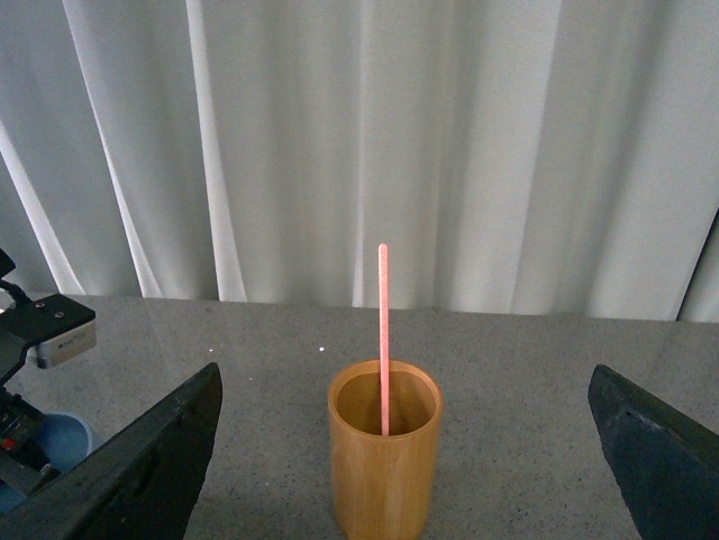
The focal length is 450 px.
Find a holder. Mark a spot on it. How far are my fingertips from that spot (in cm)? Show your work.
Where the fingertips would meet: at (395, 376), depth: about 10.0 cm
Holder: at (385, 467), depth: about 29.6 cm
Ahead = object depth - fingertip depth = 29.6 - 10.0 = 19.6 cm
Right of the fingertips: about 0.9 cm
Down from the fingertips: about 10.5 cm
Distance = sqrt(ahead^2 + right^2 + down^2) = sqrt(19.6^2 + 0.9^2 + 10.5^2) = 22.3 cm
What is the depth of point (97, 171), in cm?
60.2
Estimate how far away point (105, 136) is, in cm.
52.8
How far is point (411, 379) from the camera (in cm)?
34.5
